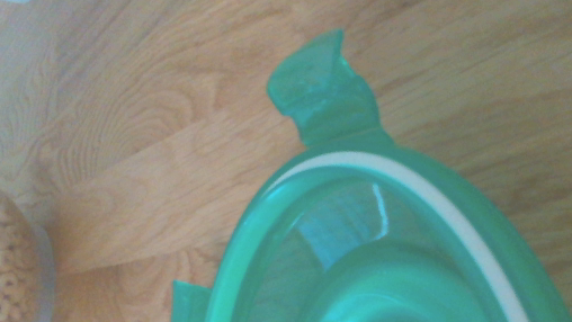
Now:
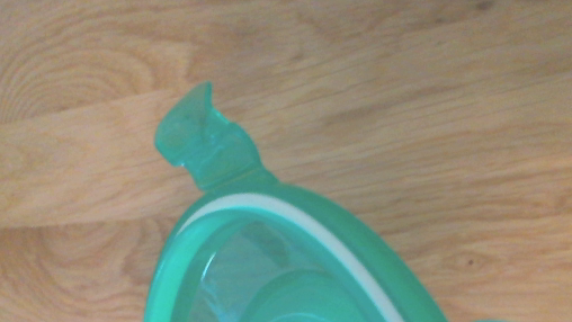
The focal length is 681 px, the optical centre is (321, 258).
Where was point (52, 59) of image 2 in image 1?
[133, 105]
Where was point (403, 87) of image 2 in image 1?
[376, 84]
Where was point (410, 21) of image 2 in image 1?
[380, 9]
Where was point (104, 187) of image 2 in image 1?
[157, 223]
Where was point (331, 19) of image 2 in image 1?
[317, 22]
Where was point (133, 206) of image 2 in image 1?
[175, 240]
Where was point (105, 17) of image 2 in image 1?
[165, 59]
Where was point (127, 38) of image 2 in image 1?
[178, 76]
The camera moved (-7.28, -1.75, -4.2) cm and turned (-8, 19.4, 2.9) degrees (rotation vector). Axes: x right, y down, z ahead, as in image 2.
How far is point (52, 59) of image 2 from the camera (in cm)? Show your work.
In image 1: (133, 105)
Lens distortion: small
With the camera's turn undone = (133, 105) rotated by (8, -19.4, -2.9) degrees = (-183, -19)
Shift in x = -183 − 52 = -235 px
Pixels from centre = -183 − 321 = -504 px
Depth = (focal length × move right − pixels from centre × move ahead) ÷ shift = (681 × (-7.28) − (-504) × (-4.2)) ÷ (-235) = (-4957.68 − 2116.8) ÷ (-235) = -7074.48 ÷ (-235) = 30.1 cm
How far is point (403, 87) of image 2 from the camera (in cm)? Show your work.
In image 1: (376, 84)
Lens distortion: small
With the camera's turn undone = (376, 84) rotated by (8, -19.4, -2.9) degrees = (125, -27)
Shift in x = 125 − 403 = -278 px
Pixels from centre = 125 − 321 = -196 px
Depth = (focal length × move right − pixels from centre × move ahead) ÷ shift = (681 × (-7.28) − (-196) × (-4.2)) ÷ (-278) = (-4957.68 − 823.2) ÷ (-278) = -5780.88 ÷ (-278) = 20.8 cm
